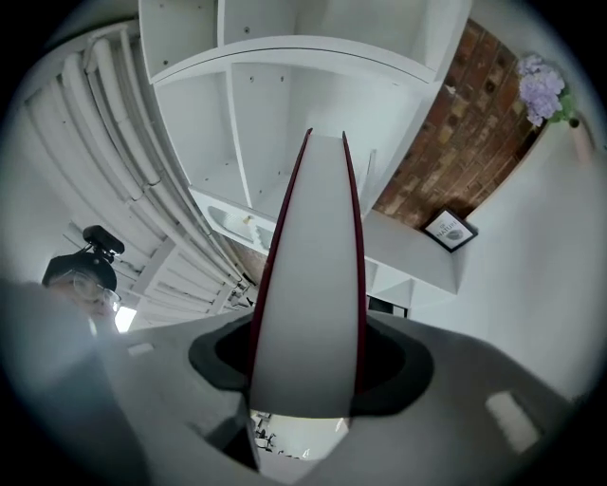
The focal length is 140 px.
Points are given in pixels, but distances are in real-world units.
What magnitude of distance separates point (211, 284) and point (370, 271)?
2.950 meters

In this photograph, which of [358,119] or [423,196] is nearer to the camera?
[358,119]

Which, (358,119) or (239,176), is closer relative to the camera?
(358,119)

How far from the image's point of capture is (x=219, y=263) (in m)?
1.950

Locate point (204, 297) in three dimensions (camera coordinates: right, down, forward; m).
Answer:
(-2.033, 1.138, 2.386)

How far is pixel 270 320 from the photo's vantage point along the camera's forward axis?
3.04 inches

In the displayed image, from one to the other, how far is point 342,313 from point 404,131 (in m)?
0.253

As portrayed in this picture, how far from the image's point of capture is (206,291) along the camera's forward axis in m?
2.405

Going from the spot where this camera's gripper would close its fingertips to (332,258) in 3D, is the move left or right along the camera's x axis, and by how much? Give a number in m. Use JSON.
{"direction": "right", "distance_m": 0.024}

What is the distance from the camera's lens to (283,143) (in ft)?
1.478

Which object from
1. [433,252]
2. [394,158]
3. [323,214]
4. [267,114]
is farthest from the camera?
[433,252]

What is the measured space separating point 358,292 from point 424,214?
67.1 cm

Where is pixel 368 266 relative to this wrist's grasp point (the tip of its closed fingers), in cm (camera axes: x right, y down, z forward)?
(32.3, 8.2, 59.7)

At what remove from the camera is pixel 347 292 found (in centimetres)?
8.6

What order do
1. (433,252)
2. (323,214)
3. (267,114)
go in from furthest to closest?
(433,252) > (267,114) > (323,214)

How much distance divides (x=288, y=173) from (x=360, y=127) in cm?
32.8

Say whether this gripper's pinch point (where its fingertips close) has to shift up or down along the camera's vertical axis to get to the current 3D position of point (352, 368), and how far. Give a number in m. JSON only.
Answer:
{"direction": "down", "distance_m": 0.021}

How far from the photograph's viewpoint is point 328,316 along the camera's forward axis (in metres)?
0.079

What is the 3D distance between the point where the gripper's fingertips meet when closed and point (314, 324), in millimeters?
32

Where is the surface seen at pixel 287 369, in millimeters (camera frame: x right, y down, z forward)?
(-11, 73, 65)

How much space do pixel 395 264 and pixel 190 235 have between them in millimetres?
1786

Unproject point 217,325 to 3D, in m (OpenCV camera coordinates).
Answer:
(-0.054, 0.051, 0.071)

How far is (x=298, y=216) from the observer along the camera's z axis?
0.346ft

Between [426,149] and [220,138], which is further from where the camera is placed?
[220,138]

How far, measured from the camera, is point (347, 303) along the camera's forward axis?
0.083 metres

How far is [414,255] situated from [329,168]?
50.7cm

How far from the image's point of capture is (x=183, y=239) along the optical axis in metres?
1.169
